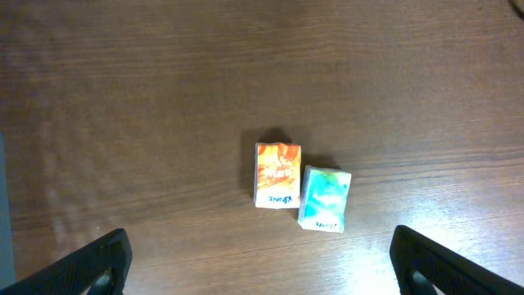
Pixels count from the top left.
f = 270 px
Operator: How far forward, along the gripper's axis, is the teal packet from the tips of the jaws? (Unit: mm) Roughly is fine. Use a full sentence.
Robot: Along the gripper's pointing direction, the teal packet lies ahead of the fingertips by 193 mm.
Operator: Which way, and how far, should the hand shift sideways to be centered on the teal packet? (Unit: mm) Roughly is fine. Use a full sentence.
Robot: In the left-right direction, the teal packet is displaced from the claw by 74 mm right.
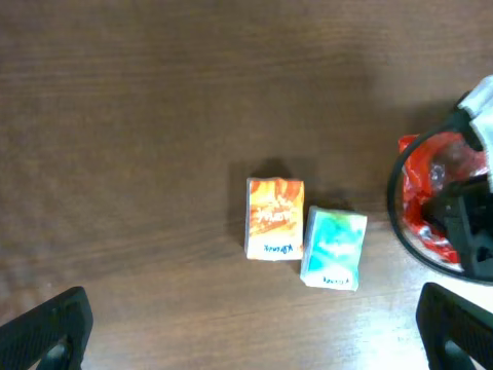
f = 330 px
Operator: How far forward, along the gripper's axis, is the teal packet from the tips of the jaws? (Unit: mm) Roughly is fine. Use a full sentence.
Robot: Along the gripper's pointing direction, the teal packet lies ahead of the fingertips by 194 mm.
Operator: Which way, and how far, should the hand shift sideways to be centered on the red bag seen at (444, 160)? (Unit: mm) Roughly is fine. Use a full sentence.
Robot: In the left-right direction, the red bag is displaced from the claw by 183 mm right.
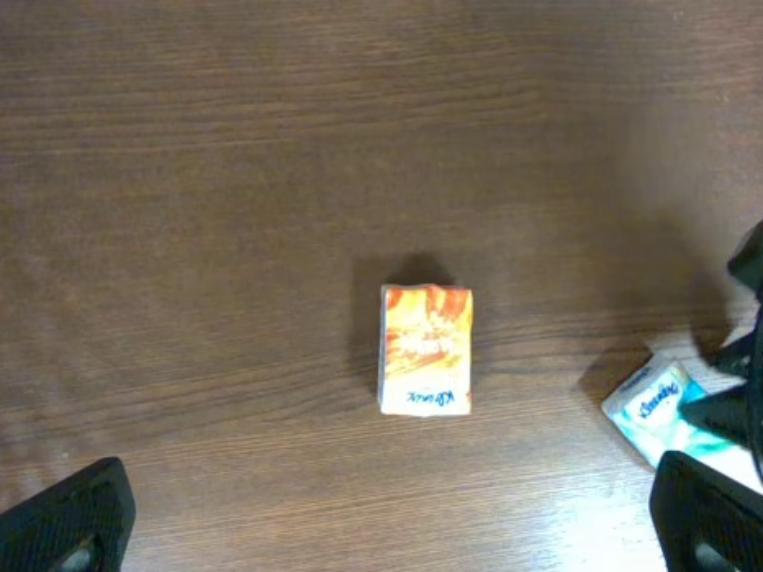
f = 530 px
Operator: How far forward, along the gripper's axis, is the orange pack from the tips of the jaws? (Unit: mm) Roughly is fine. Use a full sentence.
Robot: Along the gripper's pointing direction, the orange pack lies ahead of the fingertips by 201 mm.
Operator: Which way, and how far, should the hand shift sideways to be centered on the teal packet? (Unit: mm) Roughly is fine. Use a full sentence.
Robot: In the left-right direction, the teal packet is displaced from the claw by 153 mm right.
